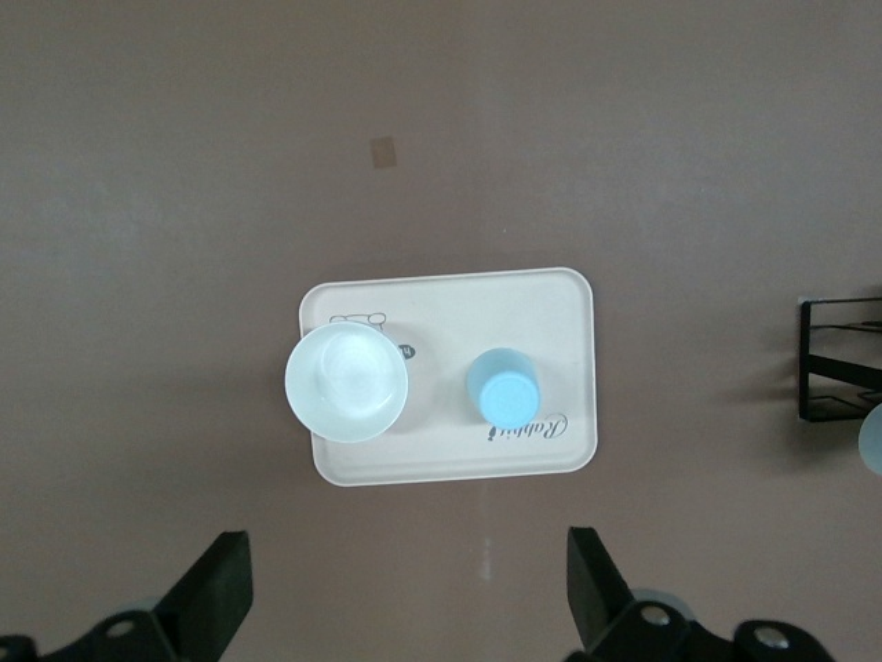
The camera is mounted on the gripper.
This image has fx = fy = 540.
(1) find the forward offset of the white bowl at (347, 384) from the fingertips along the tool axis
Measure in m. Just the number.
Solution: 0.39
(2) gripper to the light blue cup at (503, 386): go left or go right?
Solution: right
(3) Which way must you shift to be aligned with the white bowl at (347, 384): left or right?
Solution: left
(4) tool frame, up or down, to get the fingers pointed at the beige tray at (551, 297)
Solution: up
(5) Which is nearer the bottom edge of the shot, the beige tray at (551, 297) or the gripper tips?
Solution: the gripper tips
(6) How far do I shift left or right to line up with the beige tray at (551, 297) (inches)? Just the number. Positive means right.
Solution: 5
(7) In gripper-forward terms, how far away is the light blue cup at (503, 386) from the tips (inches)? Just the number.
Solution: 13
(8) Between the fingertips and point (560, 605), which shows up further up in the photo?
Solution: the fingertips
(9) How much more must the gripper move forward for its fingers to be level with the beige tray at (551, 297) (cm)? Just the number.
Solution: 40
